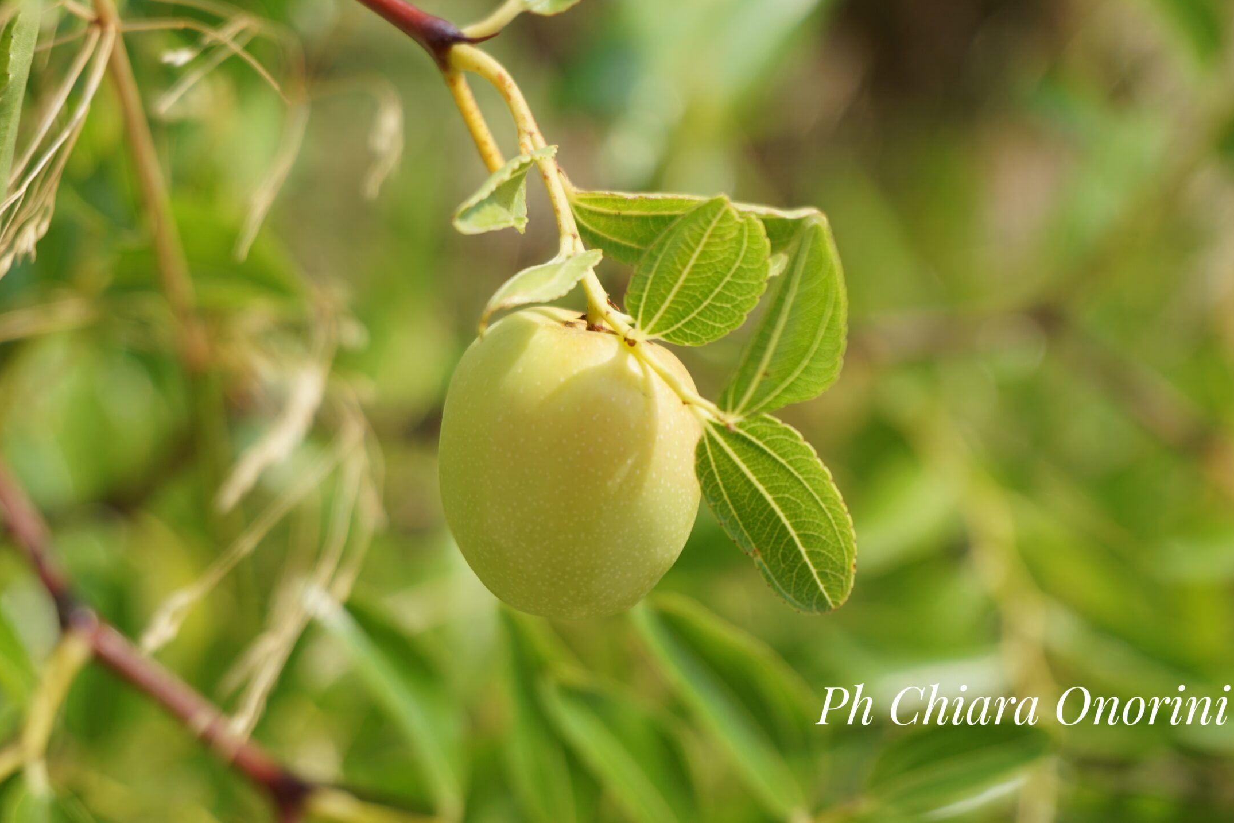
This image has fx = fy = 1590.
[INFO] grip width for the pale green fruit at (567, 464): 2.3 centimetres
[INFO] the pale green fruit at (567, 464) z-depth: 14.0 centimetres
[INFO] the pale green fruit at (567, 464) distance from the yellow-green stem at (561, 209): 2.3 centimetres
